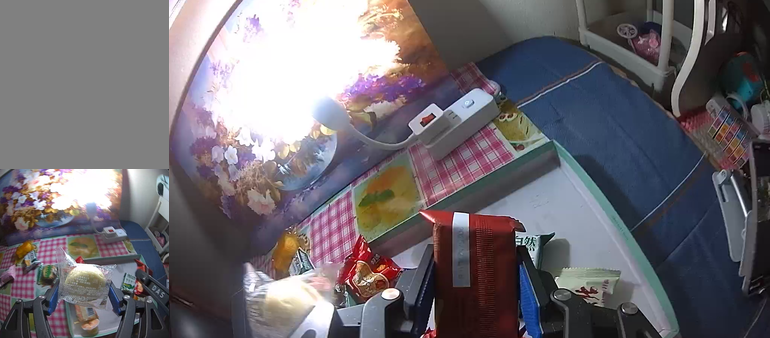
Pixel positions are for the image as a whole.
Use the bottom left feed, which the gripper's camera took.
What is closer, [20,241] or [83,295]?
[83,295]

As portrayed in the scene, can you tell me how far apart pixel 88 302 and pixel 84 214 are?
311mm

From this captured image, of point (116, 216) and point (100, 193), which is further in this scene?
point (116, 216)

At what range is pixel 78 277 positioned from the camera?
0.293 feet

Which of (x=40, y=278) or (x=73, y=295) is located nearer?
(x=73, y=295)

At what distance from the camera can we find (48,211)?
0.277m

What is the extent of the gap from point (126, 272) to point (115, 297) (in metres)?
0.196

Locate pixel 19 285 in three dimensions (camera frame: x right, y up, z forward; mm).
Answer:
(-244, -115, 220)

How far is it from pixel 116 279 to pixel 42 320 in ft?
0.826

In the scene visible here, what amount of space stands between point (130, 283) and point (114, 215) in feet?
0.923

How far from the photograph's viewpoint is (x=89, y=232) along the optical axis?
1.200 feet

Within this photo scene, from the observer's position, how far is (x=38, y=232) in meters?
0.326

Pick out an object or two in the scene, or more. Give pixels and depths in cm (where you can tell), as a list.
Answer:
- orange wrapped bar (85, 311): 16.4 cm
- white tray (110, 260): 27.4 cm
- orange pack (25, 248): 27.4 cm
- jelly cup (89, 326): 14.2 cm
- pink pack (8, 275)
- green pack (47, 275): 23.2 cm

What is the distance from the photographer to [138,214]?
423 mm

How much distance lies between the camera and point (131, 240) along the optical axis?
0.360 metres

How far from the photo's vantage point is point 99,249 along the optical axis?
31.8 cm

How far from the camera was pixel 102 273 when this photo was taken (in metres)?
0.096

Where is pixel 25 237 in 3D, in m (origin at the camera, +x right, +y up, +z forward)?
(-0.287, 0.086, 0.324)
